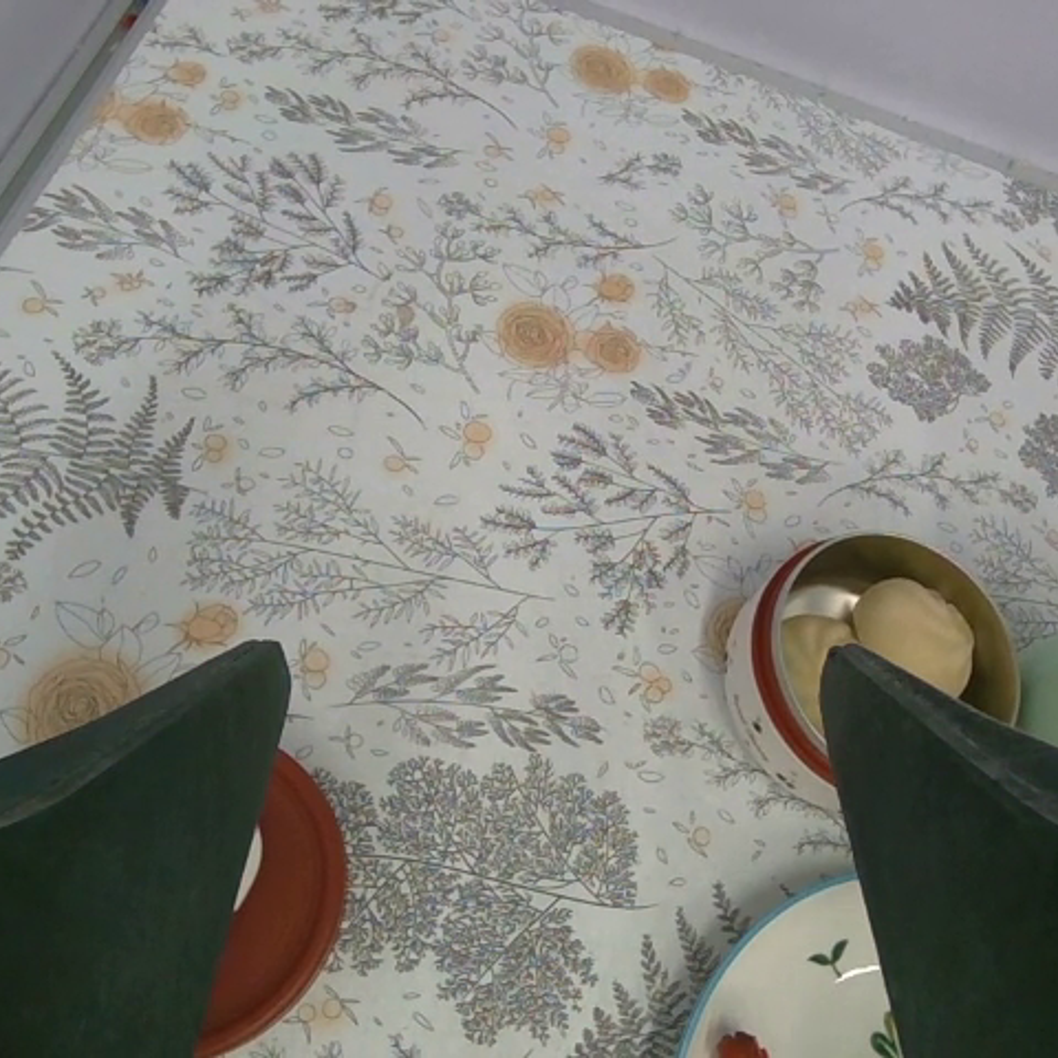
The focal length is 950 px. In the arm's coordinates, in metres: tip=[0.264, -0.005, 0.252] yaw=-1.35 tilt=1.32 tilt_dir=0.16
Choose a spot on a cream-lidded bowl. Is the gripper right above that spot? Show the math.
Cream-lidded bowl: pixel (827, 574)
Where the gripper would land: (433, 850)
Error right in the picture ~ 0.161 m
Error up in the picture ~ 0.115 m
Picture right, in the arm's axes = (cos(yaw), sin(yaw)) = (cos(-1.35), sin(-1.35)) = (0.219, -0.976)
Picture up, in the arm's axes = (-sin(yaw), cos(yaw)) = (0.976, 0.219)
Move = error right * picture right + error up * picture up = 0.161 * (0.219, -0.976) + 0.115 * (0.976, 0.219) = (0.147, -0.132) m
New position = tip + move = (0.264, -0.005) + (0.147, -0.132) = (0.411, -0.137) m
Distance to move = sqrt(0.147**2 + (-0.132)**2) = 0.198 m
Lined up (within 0.02 m)? 0.198 >= 0.02, so no
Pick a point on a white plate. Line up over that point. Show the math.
White plate: pixel (794, 992)
Where the gripper would land: (433, 850)
Error right in the picture ~ 0.143 m
Error up in the picture ~ -0.052 m
Picture right, in the arm's axes = (cos(yaw), sin(yaw)) = (cos(-1.35), sin(-1.35)) = (0.219, -0.976)
Picture up, in the arm's axes = (-sin(yaw), cos(yaw)) = (0.976, 0.219)
Move = error right * picture right + error up * picture up = 0.143 * (0.219, -0.976) + (-0.052) * (0.976, 0.219) = (-0.019, -0.151) m
New position = tip + move = (0.264, -0.005) + (-0.019, -0.151) = (0.245, -0.156) m
Distance to move = sqrt((-0.019)**2 + (-0.151)**2) = 0.152 m
Lined up before the move (within 0.02 m)? 0.152 >= 0.02, so no
